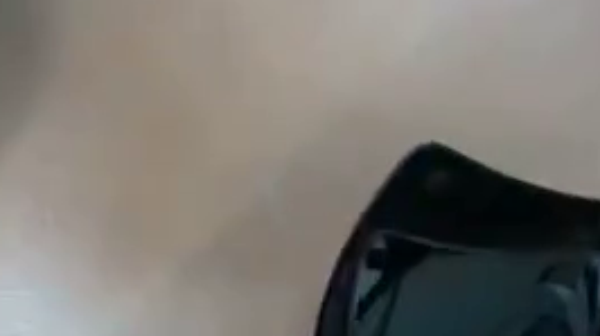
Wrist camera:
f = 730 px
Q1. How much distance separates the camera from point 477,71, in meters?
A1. 0.123

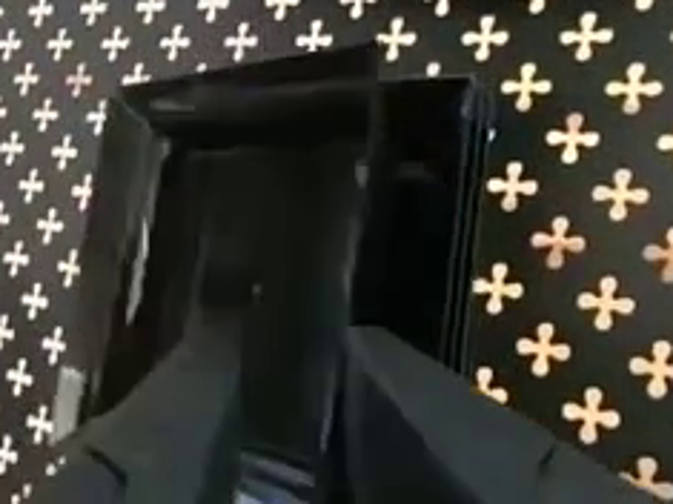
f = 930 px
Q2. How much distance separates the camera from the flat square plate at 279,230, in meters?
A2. 0.154

